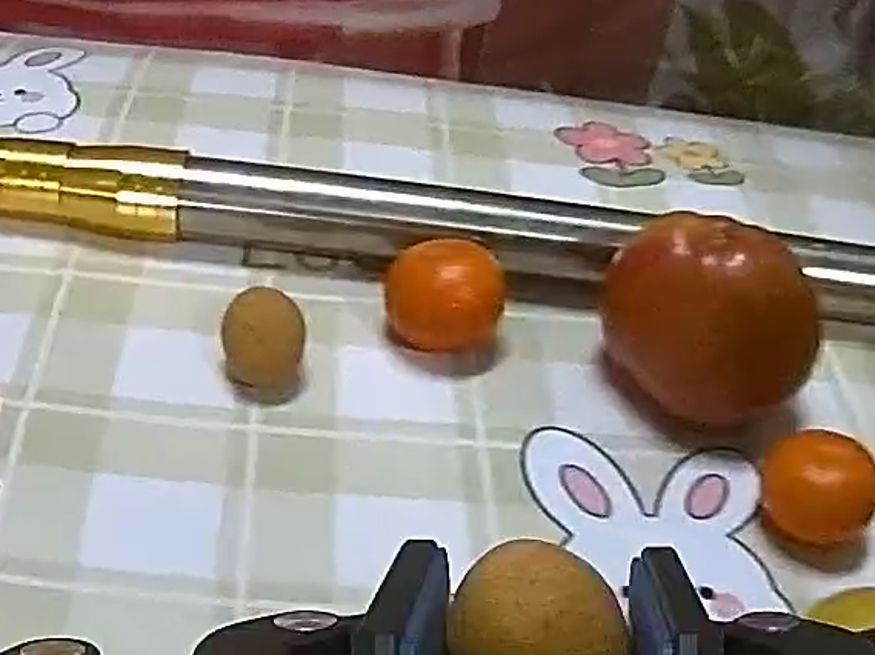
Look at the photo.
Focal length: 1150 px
With left and right reversed by mistake, which of the red apple or the small brown round fruit at (537, 637) would be picked as 'the one on the right'?
[a] the small brown round fruit
[b] the red apple
a
Taking max over x of the image's centre point and the red apple, which would be picked, the centre or the object?
[a] the centre
[b] the object
b
